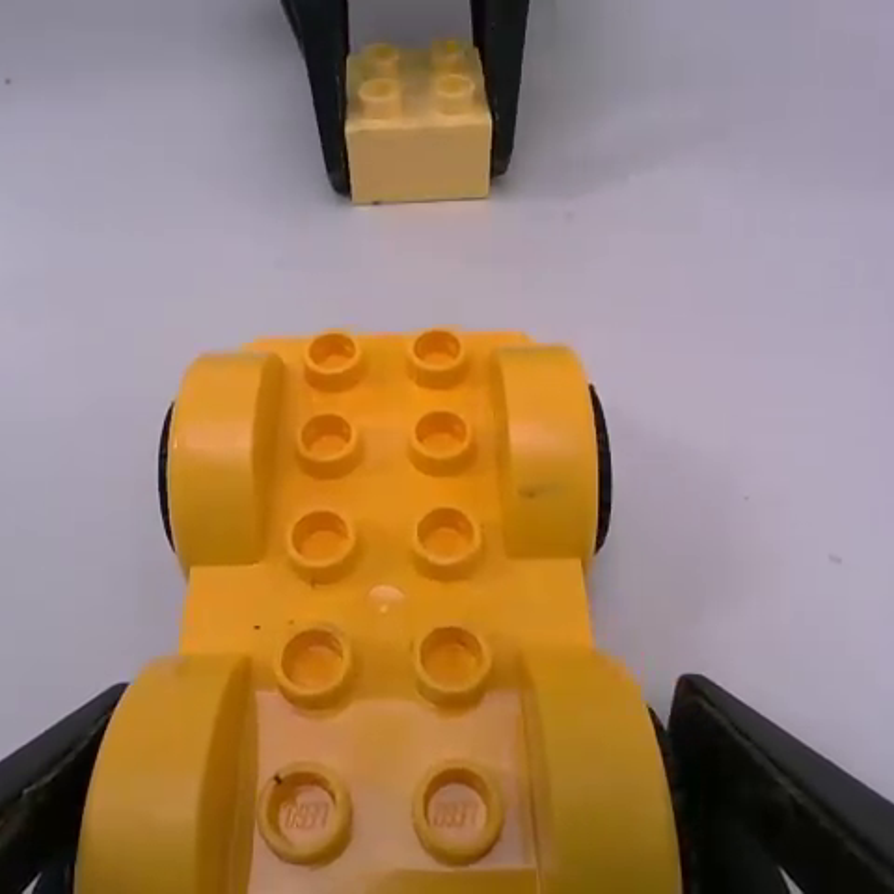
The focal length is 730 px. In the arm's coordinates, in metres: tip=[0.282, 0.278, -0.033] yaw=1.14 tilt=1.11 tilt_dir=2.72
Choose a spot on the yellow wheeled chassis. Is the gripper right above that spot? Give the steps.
Yellow wheeled chassis: at (390, 557)
Where the gripper would land: (409, 723)
Gap right in the image ≈ -0.002 m
Gap up in the image ≈ 0.017 m
Image right, in the arm's axes = (cos(yaw), sin(yaw)) = (cos(1.14), sin(1.14)) = (0.418, 0.909)
Image up, in the arm's axes = (-sin(yaw), cos(yaw)) = (-0.909, 0.418)
Move = gap right × image right + gap up × image up = -0.002 × (0.418, 0.909) + 0.017 × (-0.909, 0.418) = (-0.016, 0.005) m
Goal = tip + move = (0.282, 0.278) + (-0.016, 0.005) = (0.266, 0.283) m
Length of the move = √((-0.016)² + 0.005²) = 0.017 m
Lined up (within 0.02 m)? 0.017 < 0.02, so yes
